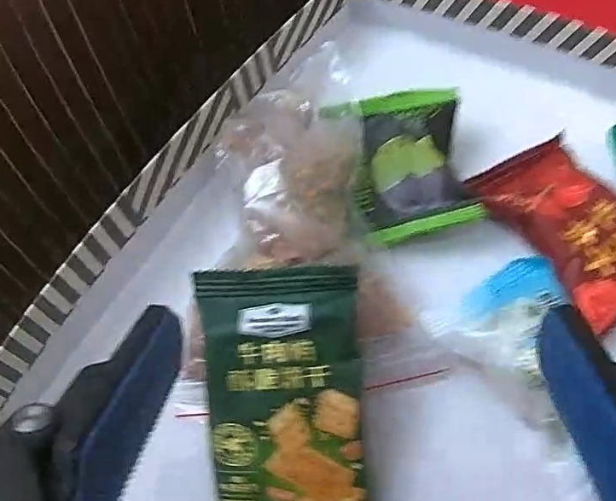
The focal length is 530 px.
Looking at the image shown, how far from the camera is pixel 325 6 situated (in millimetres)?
255

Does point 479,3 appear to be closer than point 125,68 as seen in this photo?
Yes

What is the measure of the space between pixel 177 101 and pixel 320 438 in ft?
1.376

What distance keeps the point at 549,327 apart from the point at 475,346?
0.205ft

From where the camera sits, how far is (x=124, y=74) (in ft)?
1.396

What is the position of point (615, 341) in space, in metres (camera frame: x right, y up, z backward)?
(0.112, -0.038, -0.169)

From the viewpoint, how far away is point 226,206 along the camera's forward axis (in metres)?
0.230

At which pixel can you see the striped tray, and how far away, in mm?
[476,23], 242 mm

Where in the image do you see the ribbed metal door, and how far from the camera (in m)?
(41, 14), 0.330 m

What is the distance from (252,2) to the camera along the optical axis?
0.513m

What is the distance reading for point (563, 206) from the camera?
0.587 feet

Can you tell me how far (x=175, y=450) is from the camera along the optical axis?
0.178m

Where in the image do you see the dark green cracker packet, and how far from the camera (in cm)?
[290,416], 15.6 cm

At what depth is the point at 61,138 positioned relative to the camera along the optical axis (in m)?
0.402

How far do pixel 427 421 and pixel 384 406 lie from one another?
1.6 centimetres

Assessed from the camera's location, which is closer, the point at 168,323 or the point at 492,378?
the point at 168,323

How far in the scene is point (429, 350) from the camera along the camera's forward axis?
0.597 feet

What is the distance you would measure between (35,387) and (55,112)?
27.4 cm

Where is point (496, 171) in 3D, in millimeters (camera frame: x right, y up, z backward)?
(76, 30, -199)

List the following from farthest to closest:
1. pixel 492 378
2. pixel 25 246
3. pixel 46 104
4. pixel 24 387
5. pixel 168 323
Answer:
pixel 25 246 → pixel 46 104 → pixel 24 387 → pixel 492 378 → pixel 168 323
